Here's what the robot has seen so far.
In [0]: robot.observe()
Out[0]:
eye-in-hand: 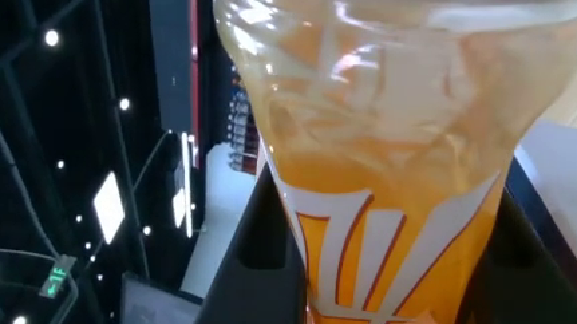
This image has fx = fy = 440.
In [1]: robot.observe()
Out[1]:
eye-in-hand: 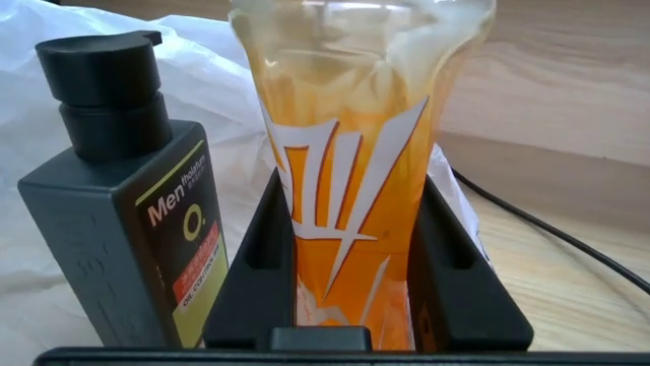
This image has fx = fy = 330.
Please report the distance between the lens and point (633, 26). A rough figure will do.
It's 28 centimetres away.
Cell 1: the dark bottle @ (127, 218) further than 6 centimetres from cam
yes
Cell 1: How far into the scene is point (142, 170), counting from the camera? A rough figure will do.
10 centimetres or so.
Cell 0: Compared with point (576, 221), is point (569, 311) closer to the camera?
yes
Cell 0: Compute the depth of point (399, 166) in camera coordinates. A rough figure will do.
It's about 7 centimetres away.
